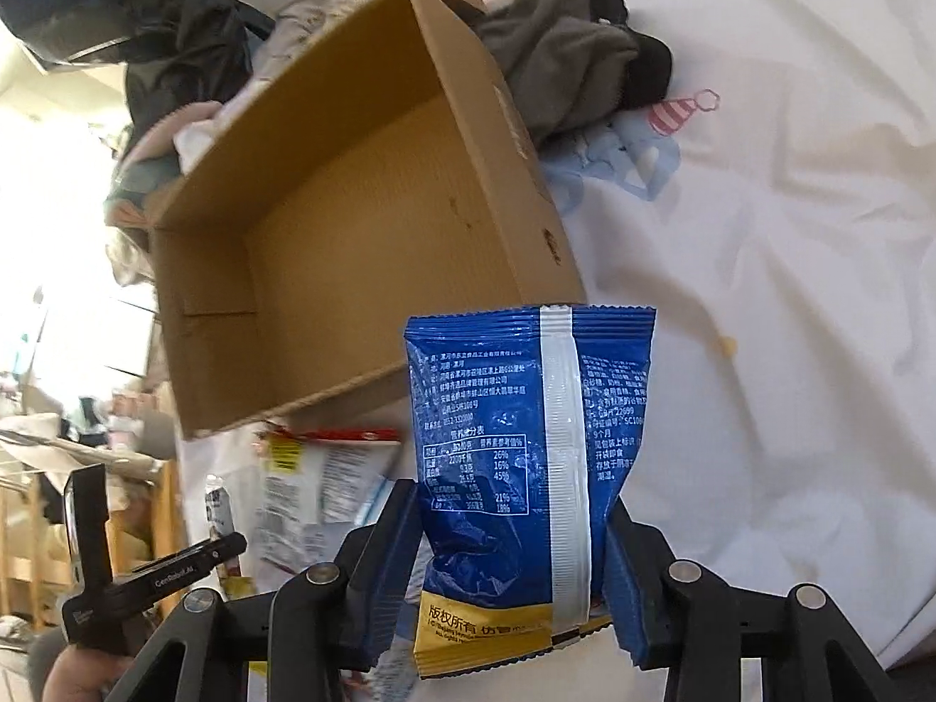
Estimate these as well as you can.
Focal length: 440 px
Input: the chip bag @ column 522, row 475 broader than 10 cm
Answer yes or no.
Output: no
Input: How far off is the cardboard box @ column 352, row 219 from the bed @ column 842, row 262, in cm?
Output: Estimated: 30.3 cm.
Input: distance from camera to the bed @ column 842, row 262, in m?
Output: Estimated at 0.152 m.
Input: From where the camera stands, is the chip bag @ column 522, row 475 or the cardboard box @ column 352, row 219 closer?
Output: Should be the chip bag.
